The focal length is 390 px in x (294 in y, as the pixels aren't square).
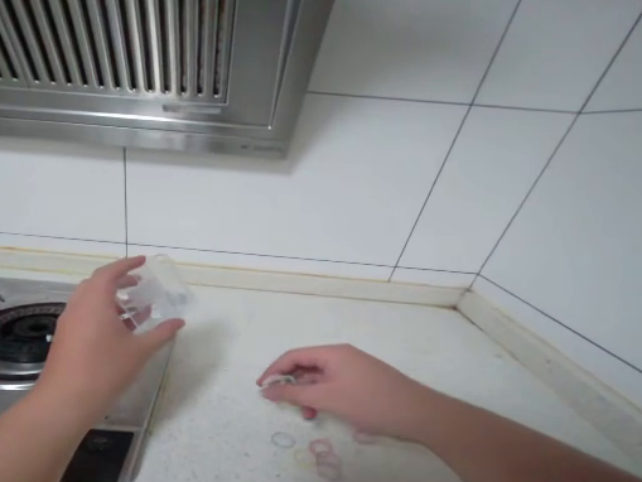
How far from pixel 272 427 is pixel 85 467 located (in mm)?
171

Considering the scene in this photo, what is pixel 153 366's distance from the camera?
0.380m

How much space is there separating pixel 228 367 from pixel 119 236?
363mm

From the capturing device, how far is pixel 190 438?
29.9cm

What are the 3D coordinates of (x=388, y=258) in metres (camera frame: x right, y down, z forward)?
(0.106, 0.043, 0.717)

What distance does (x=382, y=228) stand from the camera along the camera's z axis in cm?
68.8

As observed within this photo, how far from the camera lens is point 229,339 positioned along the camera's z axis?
47.7cm

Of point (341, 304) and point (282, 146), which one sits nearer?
point (282, 146)

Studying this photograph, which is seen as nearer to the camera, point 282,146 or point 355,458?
point 355,458

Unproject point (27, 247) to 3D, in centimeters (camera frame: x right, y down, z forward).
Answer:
(-49.0, 0.2, 58.0)

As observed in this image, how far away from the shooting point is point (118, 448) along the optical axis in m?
0.255

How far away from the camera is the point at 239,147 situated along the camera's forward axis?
559mm

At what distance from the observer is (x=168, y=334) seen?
10.75 inches

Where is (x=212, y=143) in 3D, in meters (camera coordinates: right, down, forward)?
(-0.149, -0.175, 0.559)

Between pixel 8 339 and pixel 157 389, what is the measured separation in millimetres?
188

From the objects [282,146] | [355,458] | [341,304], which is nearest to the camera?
[355,458]

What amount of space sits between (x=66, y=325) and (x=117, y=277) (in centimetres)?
5.7

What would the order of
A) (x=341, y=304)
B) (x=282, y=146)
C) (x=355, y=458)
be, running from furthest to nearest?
(x=341, y=304), (x=282, y=146), (x=355, y=458)

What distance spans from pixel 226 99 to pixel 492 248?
497 millimetres

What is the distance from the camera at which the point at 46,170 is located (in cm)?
55.5

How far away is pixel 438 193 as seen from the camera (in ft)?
2.213

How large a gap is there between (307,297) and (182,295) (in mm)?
206
